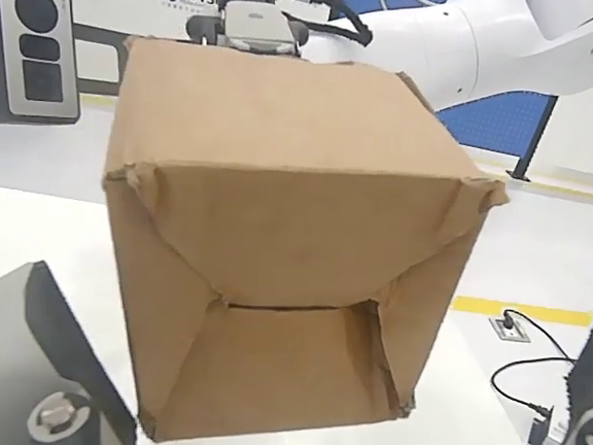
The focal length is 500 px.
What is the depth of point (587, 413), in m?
0.088
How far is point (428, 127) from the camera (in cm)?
12.3
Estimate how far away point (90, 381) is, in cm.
9.2
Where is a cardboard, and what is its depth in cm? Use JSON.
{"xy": [298, 215], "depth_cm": 10.6}
